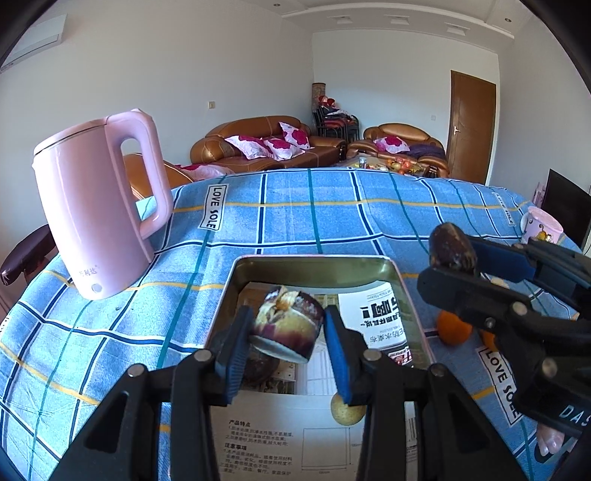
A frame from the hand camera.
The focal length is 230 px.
Input: How much farther off is pixel x=165, y=157 than pixel x=232, y=185 in cm? A rough figure will do.
Output: 159
Input: Compute the depth of pixel x=342, y=410 in camera coordinates. Answer in cm. A rough figure will do.
Output: 11
Input: Please tell me the depth of pixel x=288, y=138 as seen from the camera. Answer in cm. A rough figure will do.
Output: 276
